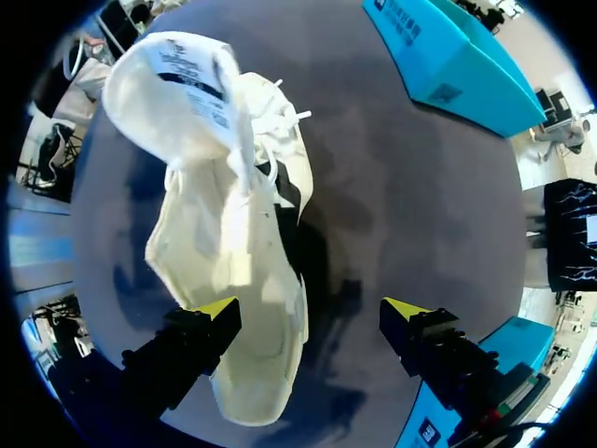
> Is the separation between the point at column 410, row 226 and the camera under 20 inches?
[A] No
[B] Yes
B
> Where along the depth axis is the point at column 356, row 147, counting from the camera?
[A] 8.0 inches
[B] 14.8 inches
A
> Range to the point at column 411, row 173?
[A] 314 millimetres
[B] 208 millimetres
B
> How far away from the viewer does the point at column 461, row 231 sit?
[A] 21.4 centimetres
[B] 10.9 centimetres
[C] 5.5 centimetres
A
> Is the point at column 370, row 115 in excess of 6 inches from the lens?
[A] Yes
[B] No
A
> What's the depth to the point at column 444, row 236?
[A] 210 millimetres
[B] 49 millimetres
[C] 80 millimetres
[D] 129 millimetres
A
